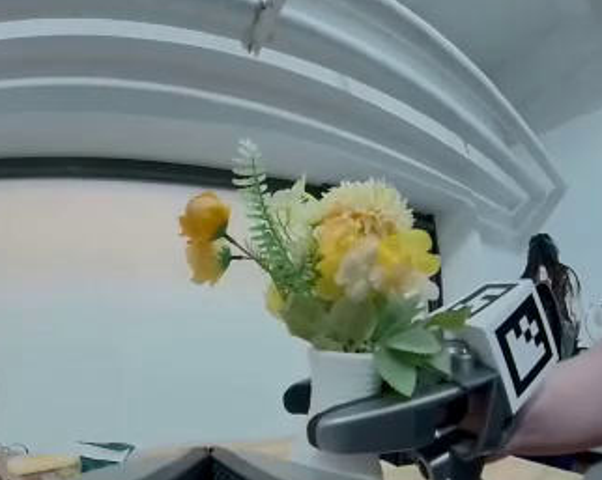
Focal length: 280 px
> Estimate the real-world distance between point (372, 170) and point (107, 312). No need to be exact.
They're about 128 cm apart.
> Say whether point (150, 210) sits closer to the lens than point (451, 286) does. (yes/no)
Yes.
> Kindly provide the distance between point (27, 374) and point (451, 286). No need to be exact.
Close to 218 cm.
> Is it point (283, 92) or point (107, 312) that's farther from the camera?
Point (283, 92) is further.
> Out of point (27, 374) and point (372, 170), which one is the farther away?
Point (372, 170).
